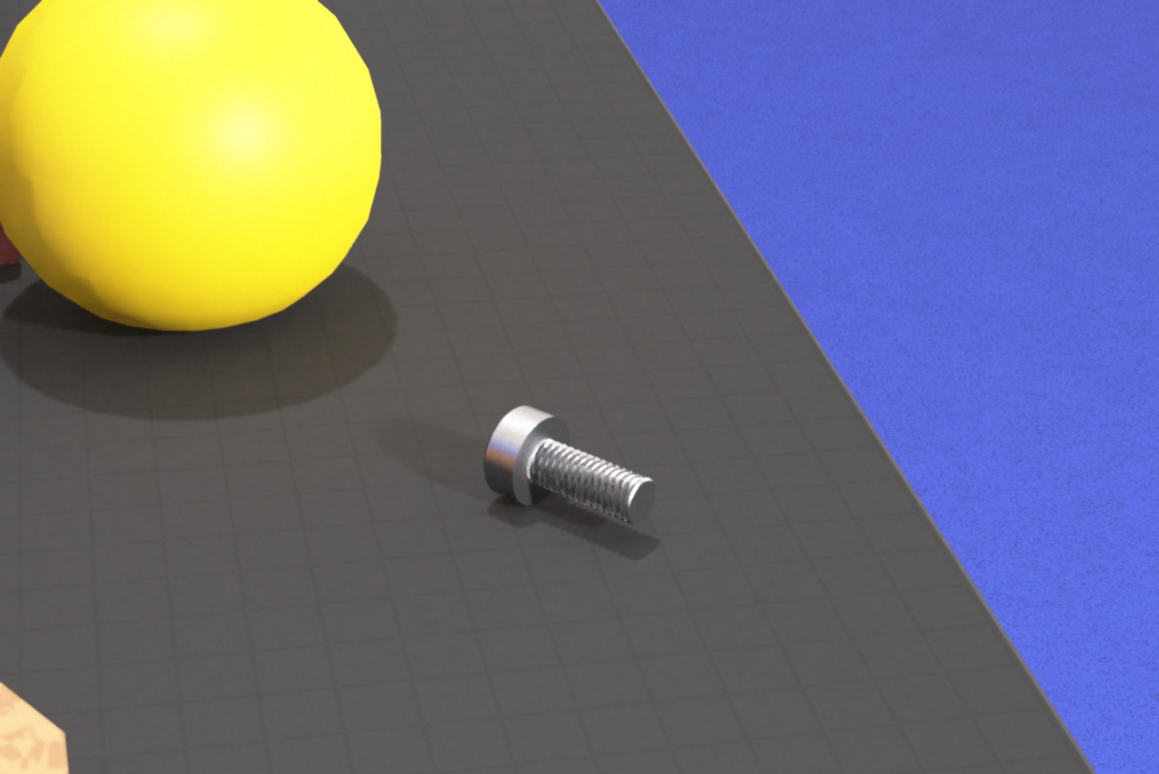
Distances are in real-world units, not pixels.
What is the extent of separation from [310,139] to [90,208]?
0.129 feet

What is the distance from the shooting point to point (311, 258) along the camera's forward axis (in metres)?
0.42

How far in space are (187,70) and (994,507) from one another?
183.1 cm

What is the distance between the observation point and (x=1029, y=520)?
84.78 inches

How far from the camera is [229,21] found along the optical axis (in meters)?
0.41

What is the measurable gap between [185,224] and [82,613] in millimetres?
77

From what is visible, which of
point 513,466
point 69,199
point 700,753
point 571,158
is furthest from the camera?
point 571,158

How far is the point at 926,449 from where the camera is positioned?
7.426ft

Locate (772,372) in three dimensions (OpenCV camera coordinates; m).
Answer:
(0.035, -0.003, 0.434)

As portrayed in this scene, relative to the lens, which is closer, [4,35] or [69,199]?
[69,199]

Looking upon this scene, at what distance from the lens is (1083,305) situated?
2.55 m

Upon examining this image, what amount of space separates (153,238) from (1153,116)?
9.122 ft

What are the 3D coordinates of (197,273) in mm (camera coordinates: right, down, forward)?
(-66, -20, 411)

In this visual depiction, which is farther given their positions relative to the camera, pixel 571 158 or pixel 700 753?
pixel 571 158

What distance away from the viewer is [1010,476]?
7.295 feet

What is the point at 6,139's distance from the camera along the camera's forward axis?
0.41 meters

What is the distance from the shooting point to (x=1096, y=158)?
9.576 feet
